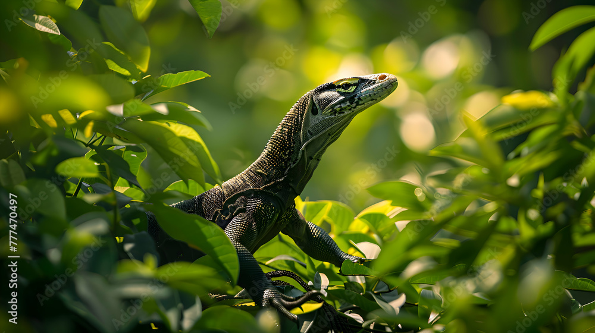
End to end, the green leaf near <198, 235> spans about 90 millimetres.
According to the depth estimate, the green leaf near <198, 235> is 400 millimetres from the camera.
